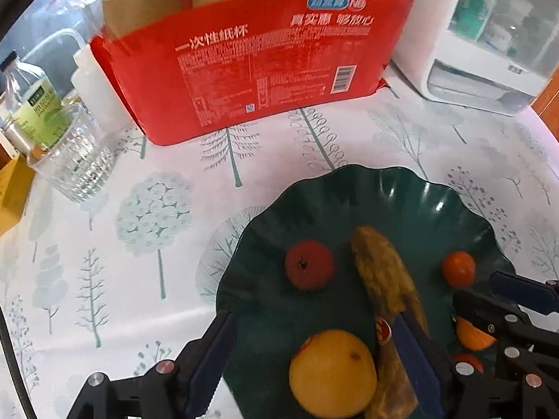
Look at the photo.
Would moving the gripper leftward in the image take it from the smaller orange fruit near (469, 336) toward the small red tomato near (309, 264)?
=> Yes
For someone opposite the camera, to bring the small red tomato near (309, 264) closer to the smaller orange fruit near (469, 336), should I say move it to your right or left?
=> Left
